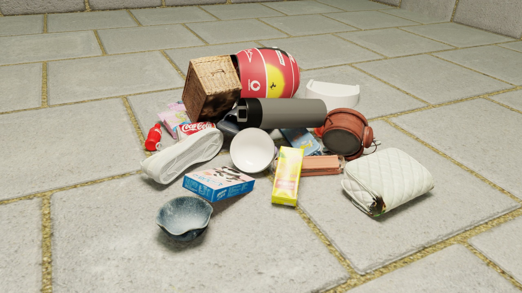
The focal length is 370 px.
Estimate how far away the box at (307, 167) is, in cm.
94.6
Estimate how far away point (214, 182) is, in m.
0.819
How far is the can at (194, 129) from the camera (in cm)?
103.8
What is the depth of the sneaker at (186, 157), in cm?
94.4
